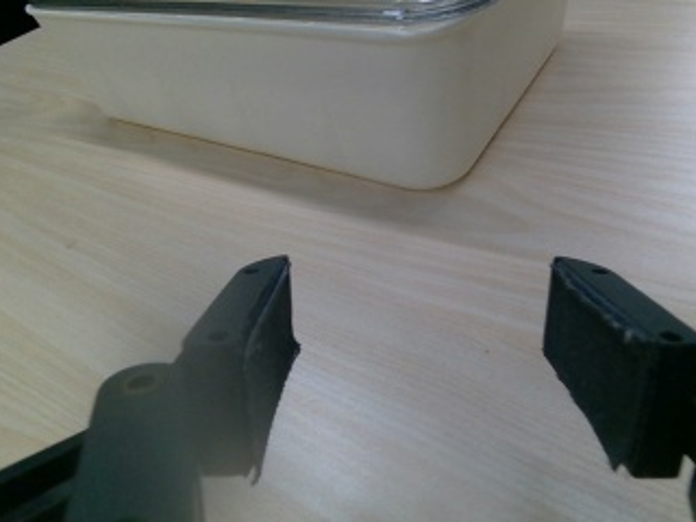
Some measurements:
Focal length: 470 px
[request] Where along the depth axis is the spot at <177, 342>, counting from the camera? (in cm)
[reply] 18.7 cm
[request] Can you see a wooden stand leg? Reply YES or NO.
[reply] NO
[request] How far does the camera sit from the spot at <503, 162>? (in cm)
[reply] 22.5 cm
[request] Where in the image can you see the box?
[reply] <312, 92>
